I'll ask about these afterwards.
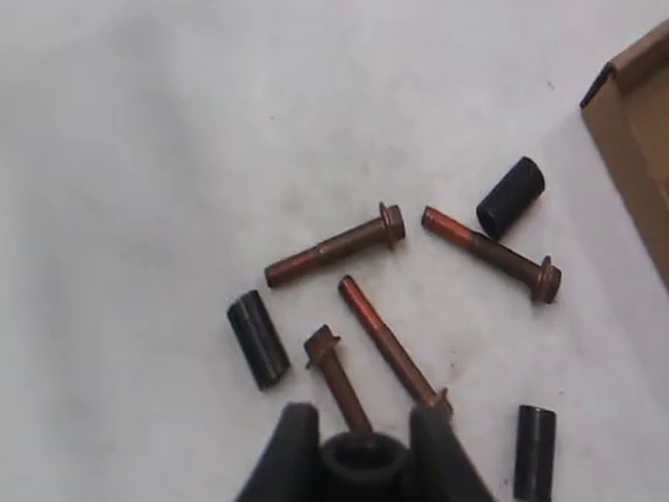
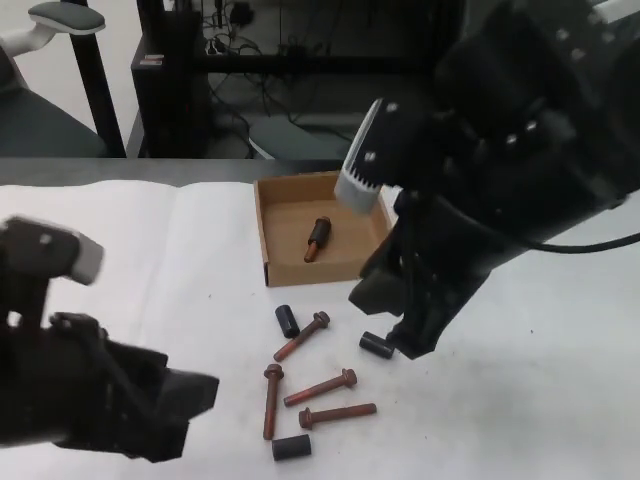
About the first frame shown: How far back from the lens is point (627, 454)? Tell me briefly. The distance from the camera to point (627, 454) is 28.7 centimeters.
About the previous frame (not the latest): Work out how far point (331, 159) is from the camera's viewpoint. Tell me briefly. The image puts point (331, 159) at a depth of 32.4 centimeters.
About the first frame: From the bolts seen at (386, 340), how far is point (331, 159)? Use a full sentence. distance from the bolts seen at (386, 340) to point (331, 159) is roughly 9.1 centimeters
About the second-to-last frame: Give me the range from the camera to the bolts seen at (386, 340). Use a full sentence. The image puts the bolts seen at (386, 340) at a depth of 29.7 centimeters.
